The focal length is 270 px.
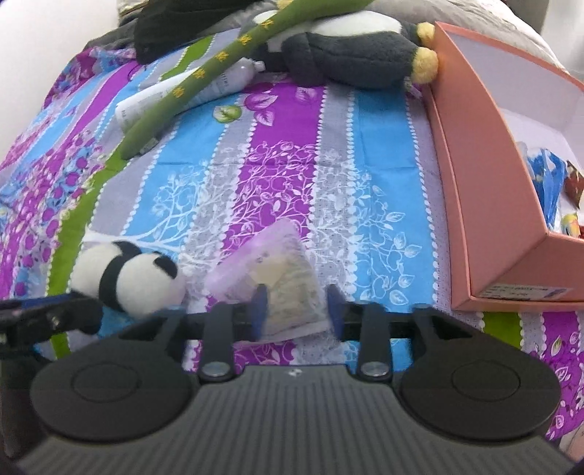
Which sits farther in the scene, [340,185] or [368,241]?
[340,185]

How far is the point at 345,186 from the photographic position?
0.26 m

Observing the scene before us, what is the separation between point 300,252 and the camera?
0.14 metres

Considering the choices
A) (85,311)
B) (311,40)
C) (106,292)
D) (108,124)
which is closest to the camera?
(85,311)

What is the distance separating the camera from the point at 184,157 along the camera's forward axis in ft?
1.00

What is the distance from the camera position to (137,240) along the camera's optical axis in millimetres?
248

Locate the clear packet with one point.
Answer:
[277, 277]

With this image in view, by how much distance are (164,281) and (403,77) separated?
1.099 ft

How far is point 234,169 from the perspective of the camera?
285 mm

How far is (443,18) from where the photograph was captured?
16.02 inches

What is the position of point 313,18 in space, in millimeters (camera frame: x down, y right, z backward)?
(-288, 24, -294)

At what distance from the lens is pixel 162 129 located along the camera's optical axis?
1.123ft

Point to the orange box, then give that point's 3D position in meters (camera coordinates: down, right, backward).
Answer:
[485, 182], at (-0.032, 0.138, -0.161)

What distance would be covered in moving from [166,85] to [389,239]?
0.36 m

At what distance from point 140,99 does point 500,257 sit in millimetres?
449

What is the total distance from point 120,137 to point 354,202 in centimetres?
37.4

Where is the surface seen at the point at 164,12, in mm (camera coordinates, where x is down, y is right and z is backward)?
(-474, -292, -408)

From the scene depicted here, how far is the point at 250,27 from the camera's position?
1.076 ft

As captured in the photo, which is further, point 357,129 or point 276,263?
point 357,129
